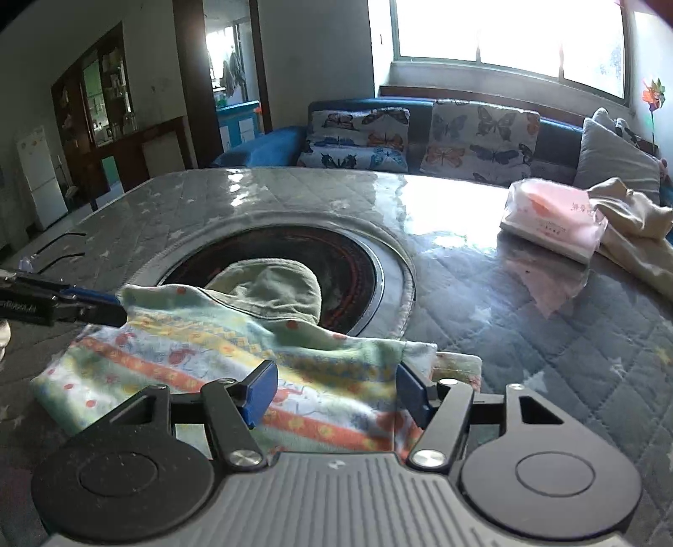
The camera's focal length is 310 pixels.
<question>Nearer to camera: the point at (265, 381), or the point at (243, 268)?</question>
<answer>point at (265, 381)</answer>
<question>Which of these two is further from the camera: the point at (290, 153), the point at (382, 321)?</question>
<answer>point at (290, 153)</answer>
<question>Which is the far one, the point at (518, 116) or the point at (284, 92)?</question>
<answer>point at (284, 92)</answer>
<question>distance camera the point at (498, 152)
[centimeters] Just the number.</question>
<answer>140</answer>
<question>Length of the straight line joining the point at (265, 381) and the point at (498, 152)? [centimeters] Just the number.</question>
<answer>176</answer>
